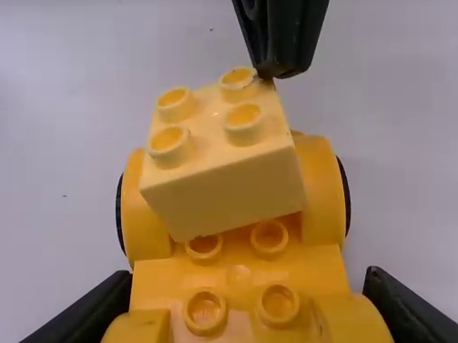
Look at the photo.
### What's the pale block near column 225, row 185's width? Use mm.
32

